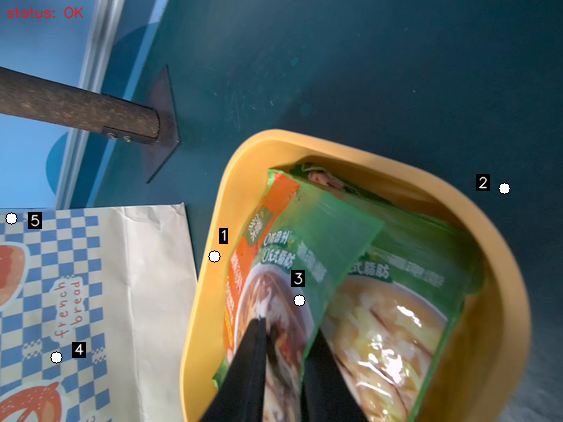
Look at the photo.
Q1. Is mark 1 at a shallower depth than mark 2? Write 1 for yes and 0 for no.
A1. 0

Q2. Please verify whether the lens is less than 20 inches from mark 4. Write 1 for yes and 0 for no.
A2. 1

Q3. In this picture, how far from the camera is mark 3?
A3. 3.0 inches from the camera.

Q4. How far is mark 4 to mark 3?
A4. Looks like 10.1 inches.

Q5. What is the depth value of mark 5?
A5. 8.4 inches from the camera.

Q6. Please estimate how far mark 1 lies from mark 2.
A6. Approximately 7.2 inches.

